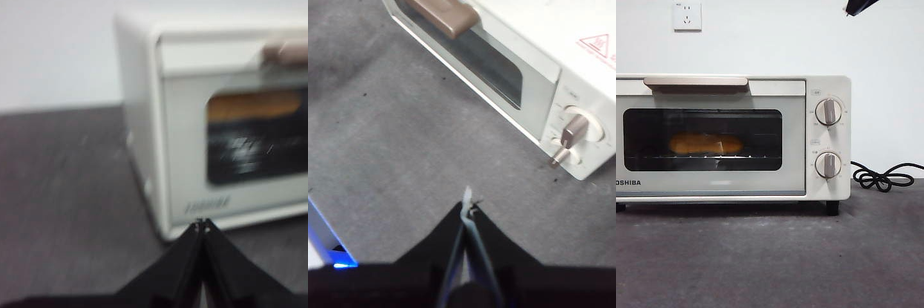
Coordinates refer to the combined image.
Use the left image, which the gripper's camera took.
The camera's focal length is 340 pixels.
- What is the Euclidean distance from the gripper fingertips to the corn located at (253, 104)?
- roughly 15.9 centimetres
